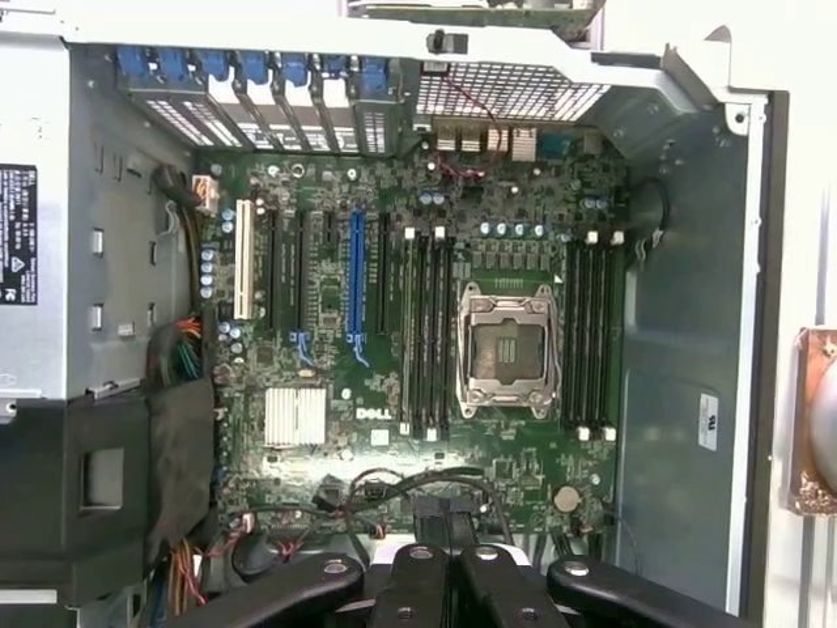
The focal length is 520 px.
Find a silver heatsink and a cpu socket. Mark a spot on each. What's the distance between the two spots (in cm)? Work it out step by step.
Silver heatsink: at (294, 411), depth ≈ 38.4 cm
Cpu socket: at (506, 349), depth ≈ 39.4 cm
Offset across the image ≈ 16.6 cm
Depth offset = 39.4 - 38.4 = 1.0 cm
Total distance = √(offset across the image² + depth offset²) = √(16.6² + 1.0²) = 16.6 cm
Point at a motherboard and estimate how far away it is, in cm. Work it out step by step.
Pixel: (416, 306)
Edge pixels: (209, 347), (621, 327)
Apparent span = √((621 - 209)² + (347 - 327)²) = 412 px
Actual span ≈ 31.1 cm
Distance = focal length × actual span / apparent span = 520 × 31.1 / 412 = 39.3 cm
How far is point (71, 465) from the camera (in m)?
0.24
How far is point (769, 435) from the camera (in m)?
0.25
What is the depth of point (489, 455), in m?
0.40
